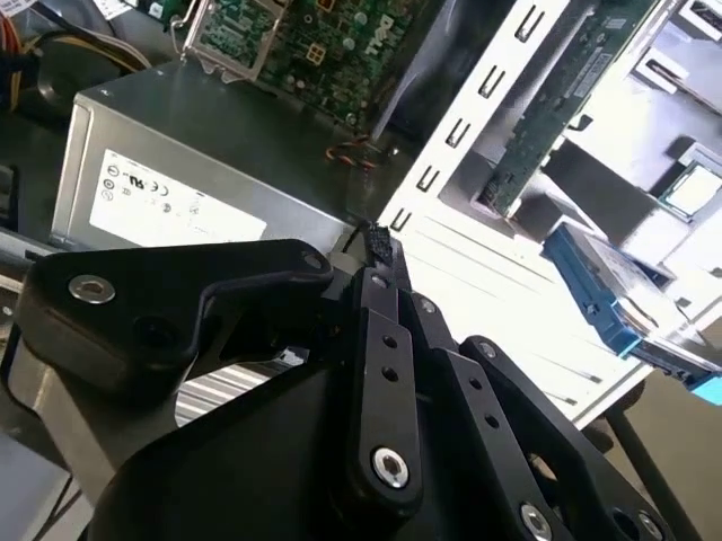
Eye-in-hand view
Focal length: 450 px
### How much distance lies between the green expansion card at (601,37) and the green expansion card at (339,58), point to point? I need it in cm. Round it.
That's roughly 16 cm.

